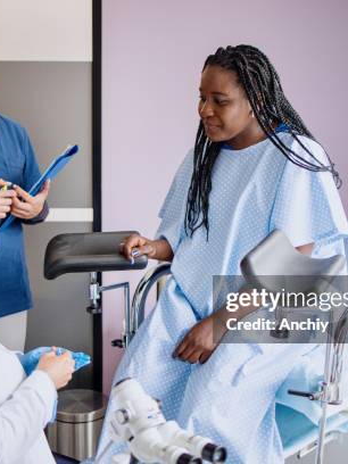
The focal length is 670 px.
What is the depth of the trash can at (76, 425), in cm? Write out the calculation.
Endpoints: (87, 389), (69, 458)
True size ≈ 27.5 cm
Size in the image = √((87 − 69)² + (458 − 389)²) = 71 px
Depth = focal length × true size ÷ size in the image = 670 × 27.5 ÷ 71 = 259.5 cm
